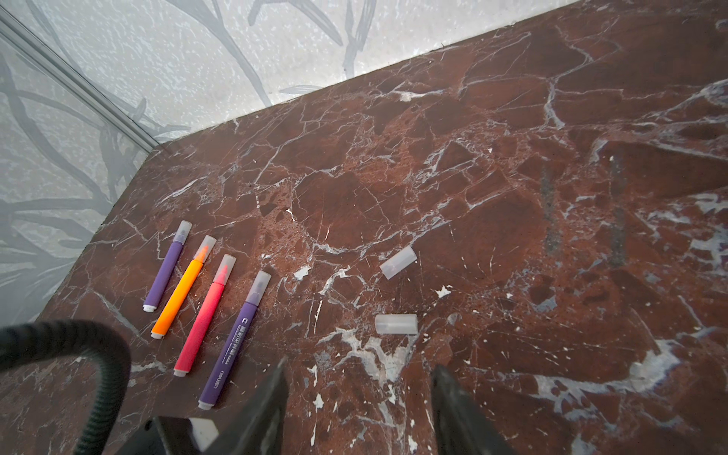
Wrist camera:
The left/right displacement of the purple pen @ (218, 376) relative to the tool tip is 14.0 cm left.
To line up with the translucent pen cap @ (254, 297), the gripper must shift left.
For the fingers to line up with the orange pen @ (180, 292), the hand should shift 23.7 cm left.
Along where the gripper points, the separation between its tips and the translucent pen cap @ (254, 297) is 16.6 cm.
The along-axis distance from the fingertips to the purple pen @ (218, 376) works out to 10.5 cm.
Judging by eye, the orange pen @ (180, 292) is 34.2 cm from the camera.
